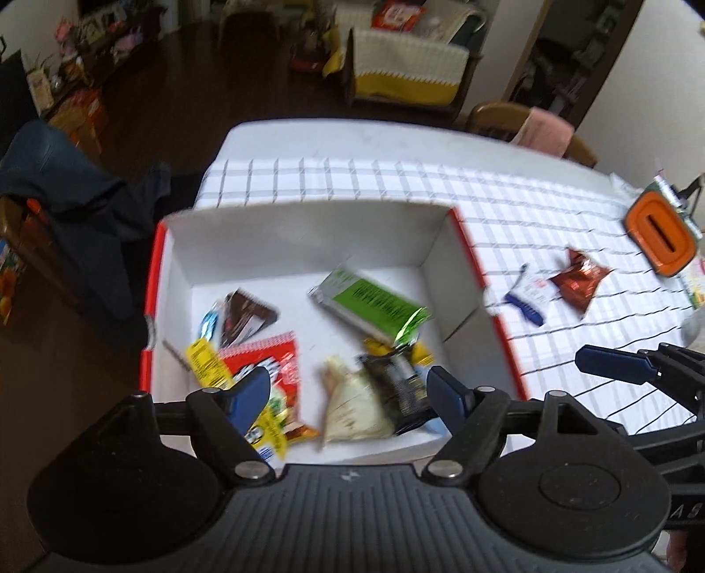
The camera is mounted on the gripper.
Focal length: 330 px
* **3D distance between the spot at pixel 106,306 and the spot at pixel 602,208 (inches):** 45.3
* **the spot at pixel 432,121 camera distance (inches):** 74.3
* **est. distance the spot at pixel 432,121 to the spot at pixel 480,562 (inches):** 88.3
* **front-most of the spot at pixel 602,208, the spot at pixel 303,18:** spot at pixel 602,208
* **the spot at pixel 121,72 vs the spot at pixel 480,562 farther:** spot at pixel 121,72
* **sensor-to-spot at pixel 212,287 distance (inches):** 13.7
